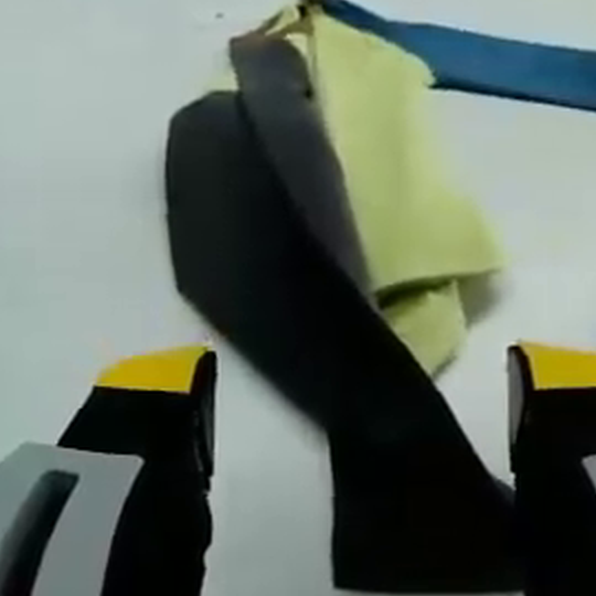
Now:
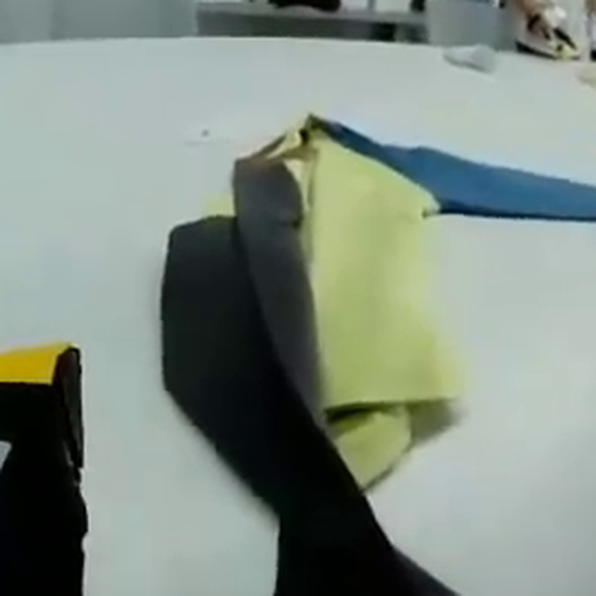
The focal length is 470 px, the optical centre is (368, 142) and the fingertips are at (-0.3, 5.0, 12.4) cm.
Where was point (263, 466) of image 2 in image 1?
[301, 374]
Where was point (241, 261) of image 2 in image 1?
[253, 138]
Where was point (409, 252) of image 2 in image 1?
[421, 122]
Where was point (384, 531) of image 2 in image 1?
[460, 428]
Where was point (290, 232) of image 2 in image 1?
[304, 103]
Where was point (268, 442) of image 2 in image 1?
[301, 338]
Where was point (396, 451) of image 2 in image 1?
[456, 332]
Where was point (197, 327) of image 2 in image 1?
[209, 214]
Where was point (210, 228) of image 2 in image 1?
[215, 105]
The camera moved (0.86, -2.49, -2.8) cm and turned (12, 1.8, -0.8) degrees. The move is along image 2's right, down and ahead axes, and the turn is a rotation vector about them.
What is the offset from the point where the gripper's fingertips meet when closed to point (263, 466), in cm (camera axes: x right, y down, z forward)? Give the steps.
Same point in image 1: (301, 374)
Lens distortion: too large to triangulate
Estimated depth ≈ 17.2 cm
Right of the camera ≈ -4.7 cm
Down from the camera ≈ 14.7 cm
Offset = (right, down, depth) - fingertips = (-4.7, 14.7, 17.2) - (-0.3, 5.0, 12.4) = (-4.4, 9.7, 4.8) cm
Between the fingers? no
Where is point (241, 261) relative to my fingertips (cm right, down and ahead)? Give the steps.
Same point in image 1: (253, 138)
Lens distortion: too large to triangulate
Estimated depth ≈ 27.7 cm
Right of the camera ≈ -7.8 cm
Down from the camera ≈ 7.3 cm
Offset = (right, down, depth) - fingertips = (-7.8, 7.3, 27.7) - (-0.3, 5.0, 12.4) = (-7.5, 2.3, 15.3) cm
Between the fingers? no
